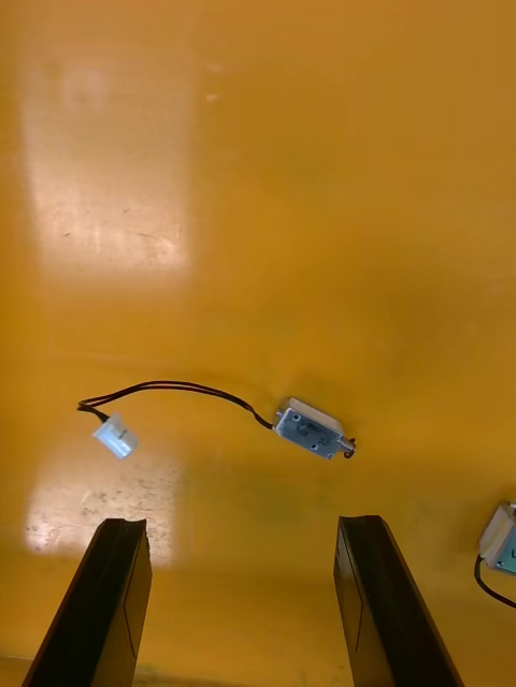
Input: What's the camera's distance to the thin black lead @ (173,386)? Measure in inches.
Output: 5.6 inches
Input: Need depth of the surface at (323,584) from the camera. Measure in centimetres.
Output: 15.7 centimetres
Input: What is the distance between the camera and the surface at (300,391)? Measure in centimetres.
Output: 14.1 centimetres
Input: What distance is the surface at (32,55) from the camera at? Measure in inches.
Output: 4.8 inches
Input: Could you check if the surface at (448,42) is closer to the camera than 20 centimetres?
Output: yes
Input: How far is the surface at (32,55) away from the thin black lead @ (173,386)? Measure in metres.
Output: 0.108 metres
